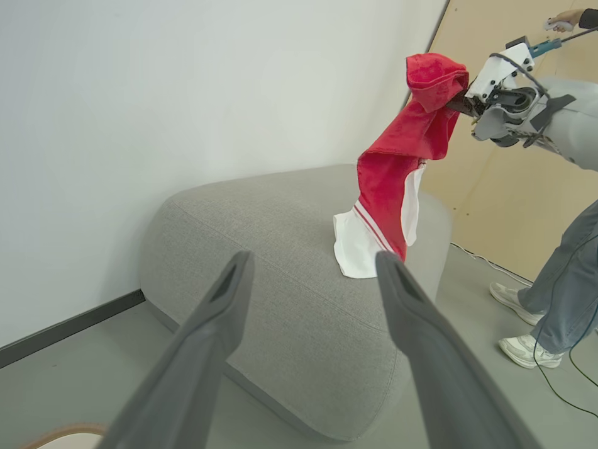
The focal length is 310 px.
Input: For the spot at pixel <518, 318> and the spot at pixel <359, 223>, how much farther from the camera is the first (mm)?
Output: 682
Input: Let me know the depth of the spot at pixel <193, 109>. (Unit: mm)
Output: 611
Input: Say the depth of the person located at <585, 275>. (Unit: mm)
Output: 853
